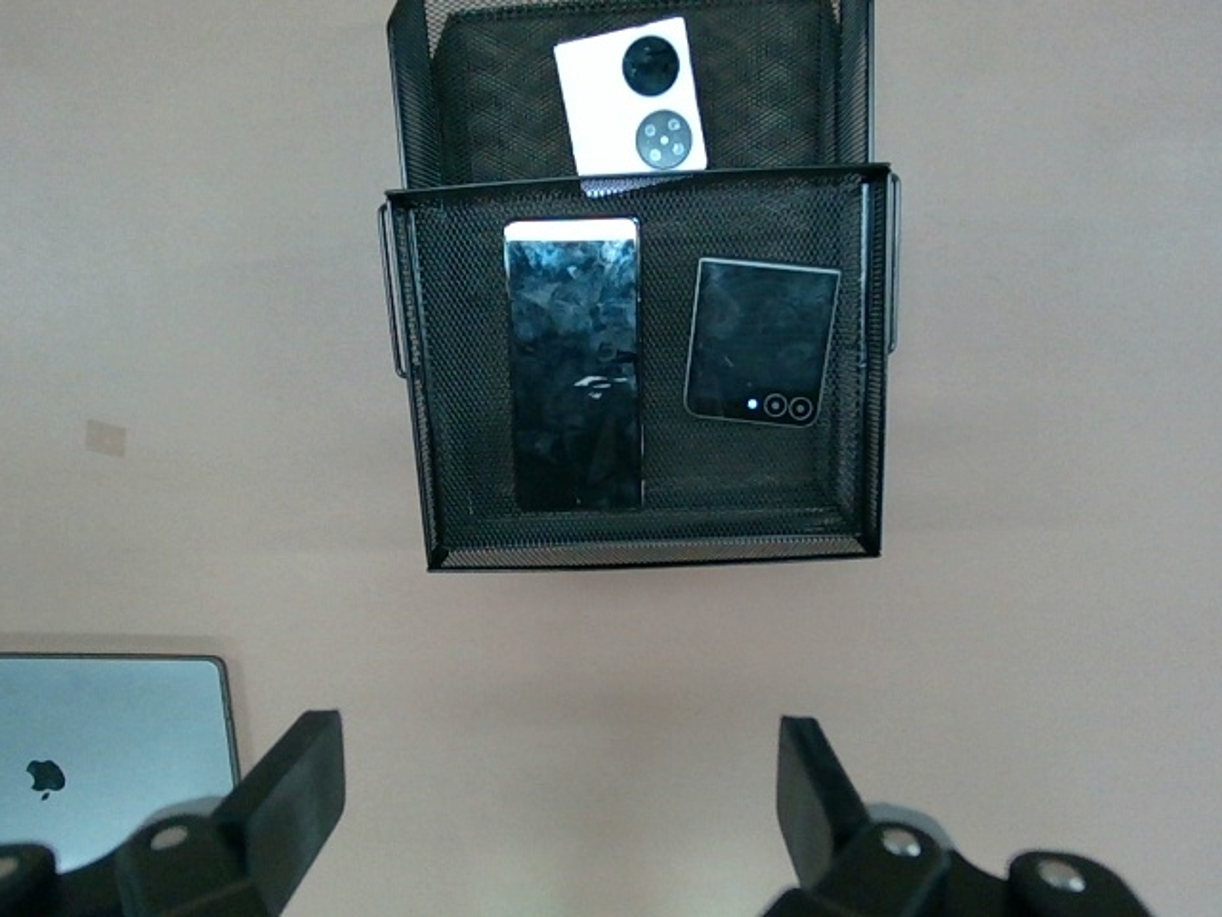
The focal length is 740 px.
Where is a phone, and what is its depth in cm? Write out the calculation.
Location: (569, 268)
Edge pixels: (571, 220), (575, 509)
Apparent size = √((575 - 571)² + (509 - 220)²) = 289 px
True size ≈ 15.3 cm
Depth = focal length · true size / apparent size = 740 · 15.3 / 289 = 39.2 cm
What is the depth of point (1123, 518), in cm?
54.1
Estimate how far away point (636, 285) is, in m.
0.383
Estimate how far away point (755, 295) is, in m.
0.378
